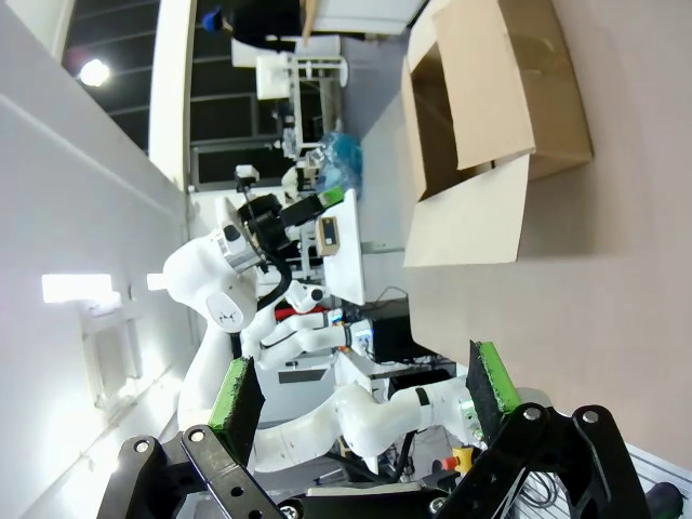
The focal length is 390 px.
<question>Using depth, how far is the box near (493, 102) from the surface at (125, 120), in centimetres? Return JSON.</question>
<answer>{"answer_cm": 594.5}</answer>
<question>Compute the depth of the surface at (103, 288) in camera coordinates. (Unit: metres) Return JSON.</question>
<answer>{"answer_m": 2.595}</answer>
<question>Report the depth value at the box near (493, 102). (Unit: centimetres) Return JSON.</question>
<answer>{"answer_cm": 42.2}</answer>
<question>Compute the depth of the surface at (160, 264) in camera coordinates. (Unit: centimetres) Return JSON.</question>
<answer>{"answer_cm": 410.4}</answer>
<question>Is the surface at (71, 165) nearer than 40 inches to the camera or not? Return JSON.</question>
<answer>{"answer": false}</answer>
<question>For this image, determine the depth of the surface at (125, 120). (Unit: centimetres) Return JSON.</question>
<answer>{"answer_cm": 488.6}</answer>
